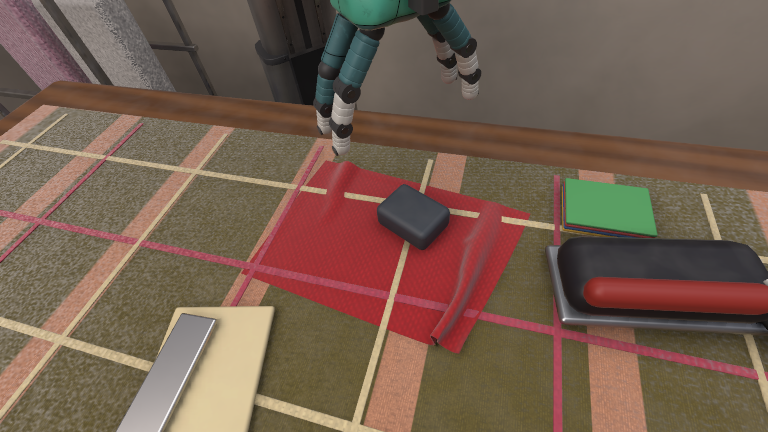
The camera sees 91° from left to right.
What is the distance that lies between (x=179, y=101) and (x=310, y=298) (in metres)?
0.539

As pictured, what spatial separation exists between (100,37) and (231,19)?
681mm

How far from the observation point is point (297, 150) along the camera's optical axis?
61.9 cm

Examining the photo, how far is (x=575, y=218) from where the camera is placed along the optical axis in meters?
0.465

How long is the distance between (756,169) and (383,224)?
0.516 m

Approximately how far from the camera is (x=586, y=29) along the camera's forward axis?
1.352 m

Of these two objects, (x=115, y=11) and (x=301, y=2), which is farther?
(x=115, y=11)

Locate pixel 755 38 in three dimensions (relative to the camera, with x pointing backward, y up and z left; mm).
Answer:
(-1239, 580, -1214)

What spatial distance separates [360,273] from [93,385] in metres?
0.307

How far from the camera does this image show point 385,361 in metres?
0.395

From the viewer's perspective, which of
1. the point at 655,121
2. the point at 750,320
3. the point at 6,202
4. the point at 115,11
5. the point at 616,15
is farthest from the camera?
the point at 655,121

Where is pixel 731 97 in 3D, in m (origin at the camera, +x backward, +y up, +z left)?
(-1.396, 0.436, -1.279)

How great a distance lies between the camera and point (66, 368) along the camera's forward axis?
0.418 meters

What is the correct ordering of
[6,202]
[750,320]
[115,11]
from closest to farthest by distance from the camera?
[750,320]
[6,202]
[115,11]

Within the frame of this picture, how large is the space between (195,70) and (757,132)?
8.301 ft

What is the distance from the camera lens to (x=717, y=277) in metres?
0.370

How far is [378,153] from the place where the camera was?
59.8cm

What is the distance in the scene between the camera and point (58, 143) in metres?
0.685

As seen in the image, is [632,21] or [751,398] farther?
[632,21]

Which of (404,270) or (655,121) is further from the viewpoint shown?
(655,121)

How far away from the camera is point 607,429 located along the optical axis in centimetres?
34.1

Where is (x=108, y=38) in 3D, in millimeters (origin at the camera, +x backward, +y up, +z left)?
(-1135, 531, 824)

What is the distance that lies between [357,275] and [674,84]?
1571 millimetres
